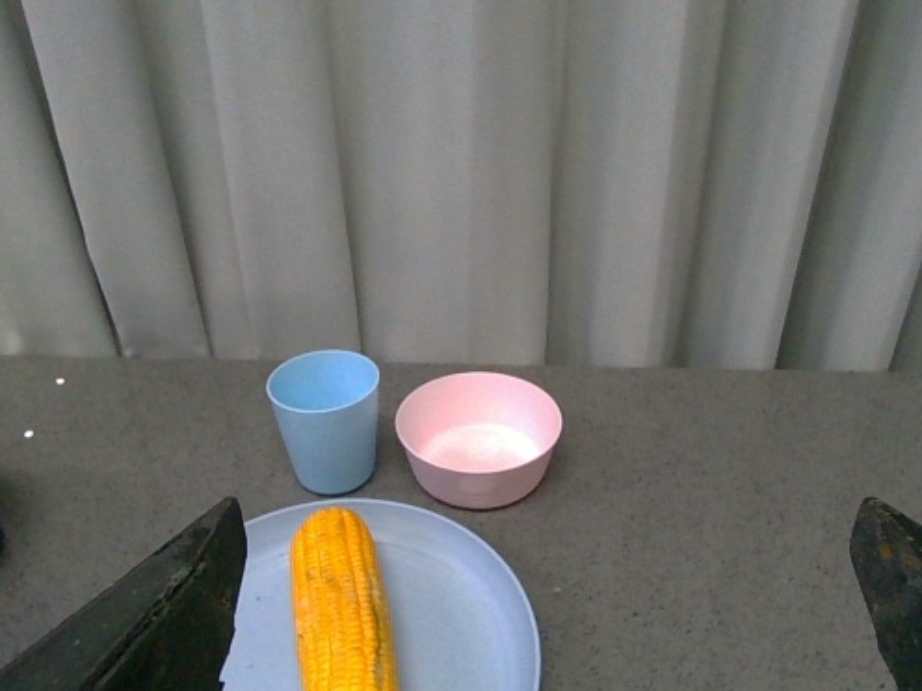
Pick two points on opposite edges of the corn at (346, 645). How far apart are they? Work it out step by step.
Real size ≈ 4.8 cm
Opposite edges: (297, 651), (392, 640)
Apparent size = √((392 − 297)² + (651 − 640)²) = 96 px
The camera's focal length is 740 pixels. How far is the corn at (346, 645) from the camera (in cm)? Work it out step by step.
Distance from the camera = focal length × real size ÷ apparent size = 740 × 4.8 ÷ 96 = 37.0 cm
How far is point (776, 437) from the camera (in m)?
0.585
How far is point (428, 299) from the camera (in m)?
0.657
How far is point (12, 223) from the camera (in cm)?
62.4
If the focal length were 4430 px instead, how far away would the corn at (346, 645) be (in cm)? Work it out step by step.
Distance from the camera = focal length × real size ÷ apparent size = 4430 × 4.8 ÷ 96 = 221.5 cm
